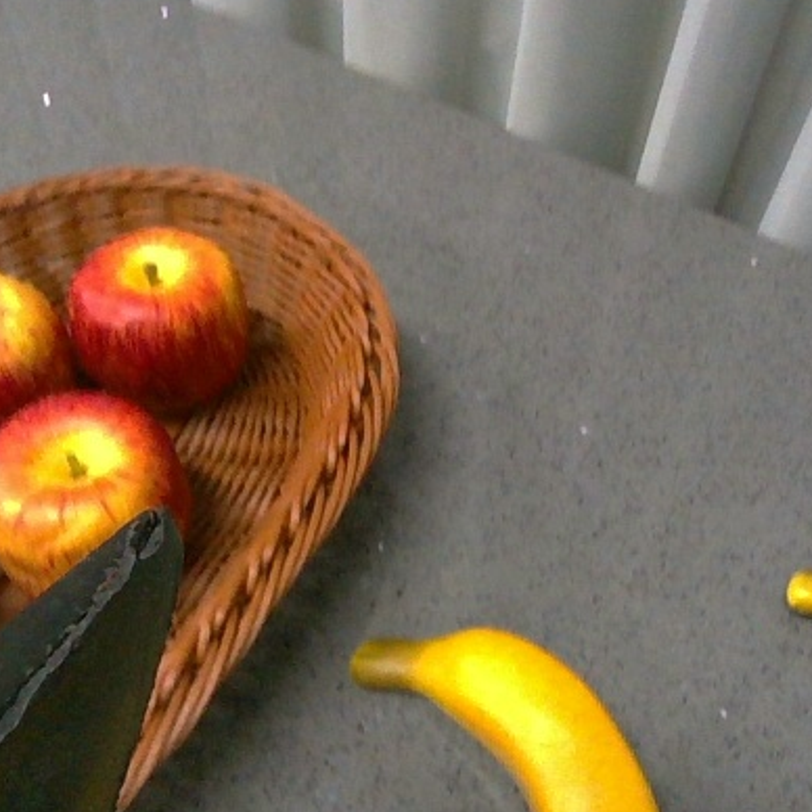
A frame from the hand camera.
Input: Would pulling the banana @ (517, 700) toward the apple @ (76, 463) mean dragging it to the left in the image?
Output: Yes.
Input: Should someone behind the camera, looking the same way, grab the apple with their left or right hand if they want to reach across their body?
Output: Right.
